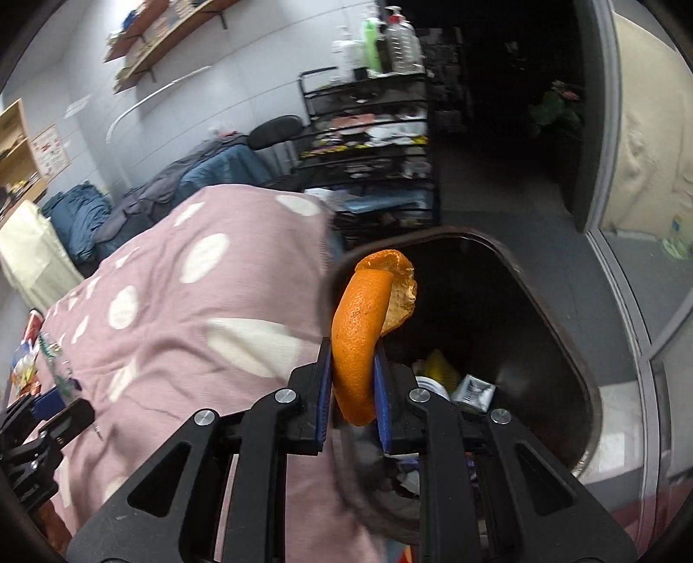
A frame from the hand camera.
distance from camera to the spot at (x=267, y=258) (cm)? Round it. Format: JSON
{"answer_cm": 26}
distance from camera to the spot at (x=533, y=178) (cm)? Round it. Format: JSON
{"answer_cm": 159}
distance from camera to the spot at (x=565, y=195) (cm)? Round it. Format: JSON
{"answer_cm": 133}
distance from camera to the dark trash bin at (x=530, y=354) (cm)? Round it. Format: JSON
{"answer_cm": 22}
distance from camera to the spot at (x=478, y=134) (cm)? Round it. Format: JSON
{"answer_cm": 246}
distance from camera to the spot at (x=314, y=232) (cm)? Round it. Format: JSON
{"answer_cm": 36}
